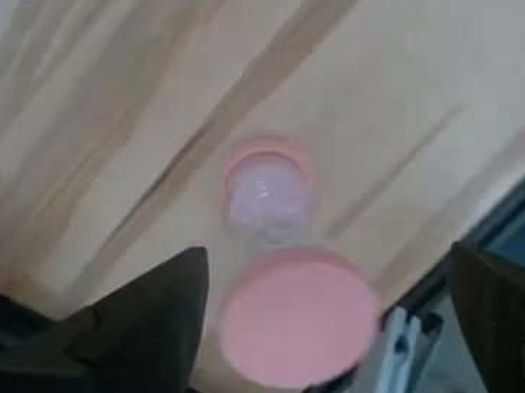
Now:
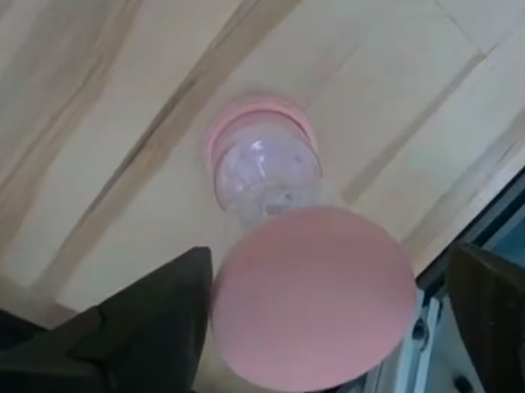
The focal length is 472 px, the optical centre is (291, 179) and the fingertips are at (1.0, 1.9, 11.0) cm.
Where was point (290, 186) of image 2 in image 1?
[283, 225]
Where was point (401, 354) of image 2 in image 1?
[381, 370]
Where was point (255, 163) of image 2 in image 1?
[259, 201]
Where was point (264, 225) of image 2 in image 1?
[262, 256]
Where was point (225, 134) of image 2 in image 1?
[236, 171]
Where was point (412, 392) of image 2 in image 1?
out of view
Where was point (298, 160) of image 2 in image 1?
[293, 200]
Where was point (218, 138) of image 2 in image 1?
[230, 174]
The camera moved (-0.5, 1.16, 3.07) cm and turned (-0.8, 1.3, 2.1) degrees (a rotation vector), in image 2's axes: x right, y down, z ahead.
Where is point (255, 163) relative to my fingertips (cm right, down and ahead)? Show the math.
In image 1: (259, 201)
Lens distortion: small
Corrected for the turn = (259, 201) rotated by (0.8, -1.3, -2.1) degrees = (249, 196)
Parallax in y = 196 − 163 = 33 px
Pixels from centre = 196 − 179 = 17 px
Depth = (focal length × move down − pixels from centre × move ahead) ÷ parallax = (472 × 1.16 − 17 × 3.07) ÷ 33 = (547.52 − 52.19) ÷ 33 = 495.33 ÷ 33 = 15.0 cm
Right of the camera = (x − centre x) × depth ÷ focal length = (255 − 291) × 15.0 ÷ 472 = -1.1 cm
Down from the camera = (y − centre y) × depth ÷ focal length = (163 − 179) × 15.0 ÷ 472 = -0.5 cm
Offset = (right, down, depth) − fingertips = (-1.1, -0.5, 15.0) − (1.0, 1.9, 11.0) = (-2.1, -2.4, 4.0) cm
If I closed now, would that point be between the fingertips? no
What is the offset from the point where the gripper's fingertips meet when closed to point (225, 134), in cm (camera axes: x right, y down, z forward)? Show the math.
In image 1: (236, 171)
Lens distortion: small
Corrected for the turn = (236, 171) rotated by (0.8, -1.3, -2.1) degrees = (225, 167)
Parallax in y = 167 − 134 = 33 px
Pixels from centre = 167 − 179 = -12 px
Depth = (focal length × move down − pixels from centre × move ahead) ÷ parallax = (472 × 1.16 − (-12) × 3.07) ÷ 33 = (547.52 − (-36.84)) ÷ 33 = 584.36 ÷ 33 = 17.7 cm
Right of the camera = (x − centre x) × depth ÷ focal length = (225 − 291) × 17.7 ÷ 472 = -2.5 cm
Down from the camera = (y − centre y) × depth ÷ focal length = (134 − 179) × 17.7 ÷ 472 = -1.7 cm
Offset = (right, down, depth) − fingertips = (-2.5, -1.7, 17.7) − (1.0, 1.9, 11.0) = (-3.5, -3.6, 6.7) cm
If I closed now, would that point be between the fingertips? no
